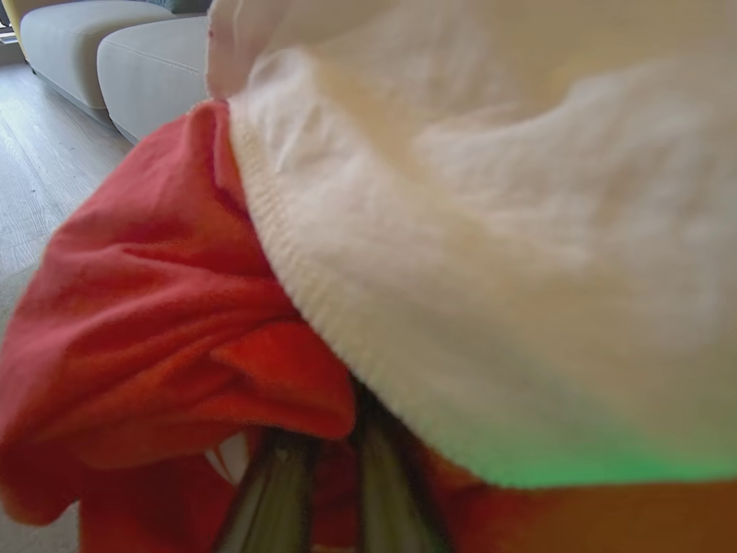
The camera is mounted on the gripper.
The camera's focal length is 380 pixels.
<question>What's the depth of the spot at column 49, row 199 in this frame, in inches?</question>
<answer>37.0 inches</answer>
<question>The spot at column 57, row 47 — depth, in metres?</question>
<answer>1.195 metres</answer>
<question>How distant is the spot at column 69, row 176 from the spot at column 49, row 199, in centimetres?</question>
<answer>13.4 centimetres</answer>
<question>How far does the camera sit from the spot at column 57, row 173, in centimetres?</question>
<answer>105.0 centimetres</answer>
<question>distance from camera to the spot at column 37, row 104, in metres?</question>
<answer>1.533 metres</answer>
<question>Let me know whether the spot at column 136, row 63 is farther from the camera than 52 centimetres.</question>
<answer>Yep</answer>
